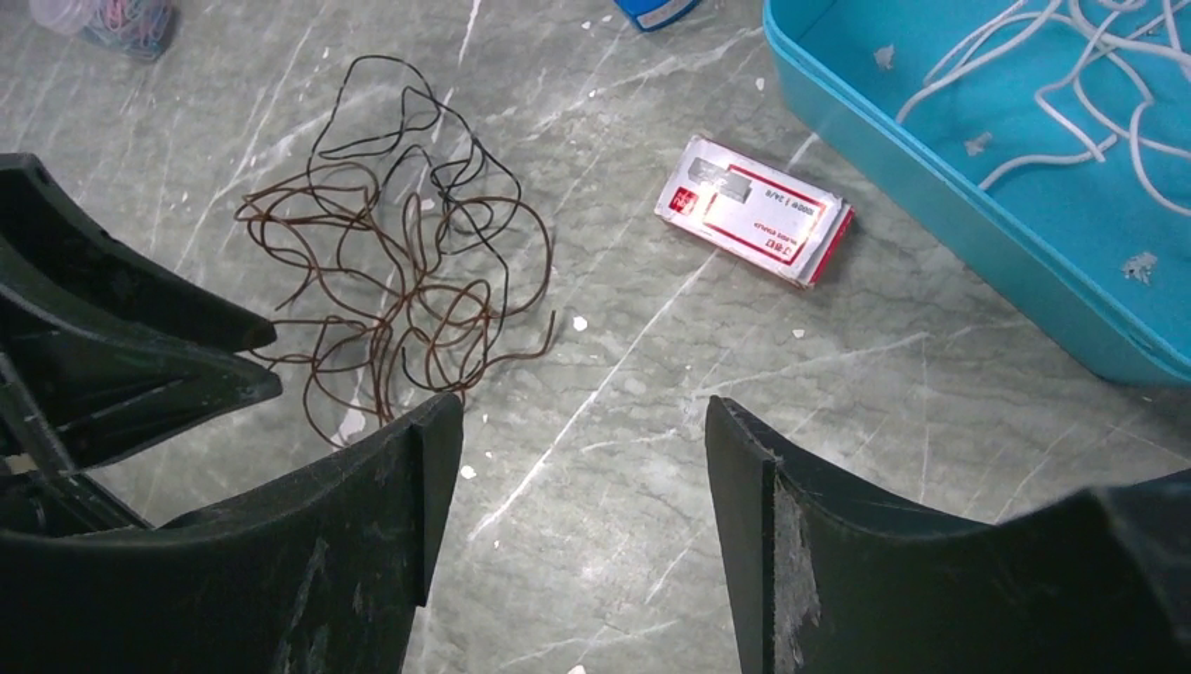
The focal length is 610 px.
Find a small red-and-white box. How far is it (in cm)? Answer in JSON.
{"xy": [767, 216], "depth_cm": 24.0}
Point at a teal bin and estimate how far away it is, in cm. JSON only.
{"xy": [1061, 202], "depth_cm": 21.3}
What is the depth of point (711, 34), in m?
0.270
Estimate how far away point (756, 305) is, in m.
0.254
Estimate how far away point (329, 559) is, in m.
0.078
